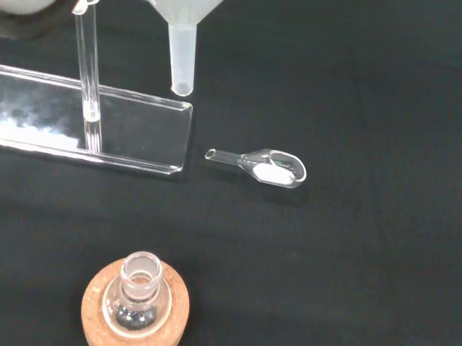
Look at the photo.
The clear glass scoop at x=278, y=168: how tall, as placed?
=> 0.8 in
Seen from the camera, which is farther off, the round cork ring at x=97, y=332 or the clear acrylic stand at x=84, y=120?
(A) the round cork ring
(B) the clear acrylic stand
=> B
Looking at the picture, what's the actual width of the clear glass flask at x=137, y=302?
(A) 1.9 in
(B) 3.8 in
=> A
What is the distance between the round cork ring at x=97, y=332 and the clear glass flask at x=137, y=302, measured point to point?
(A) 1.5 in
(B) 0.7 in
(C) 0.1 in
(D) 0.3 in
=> A
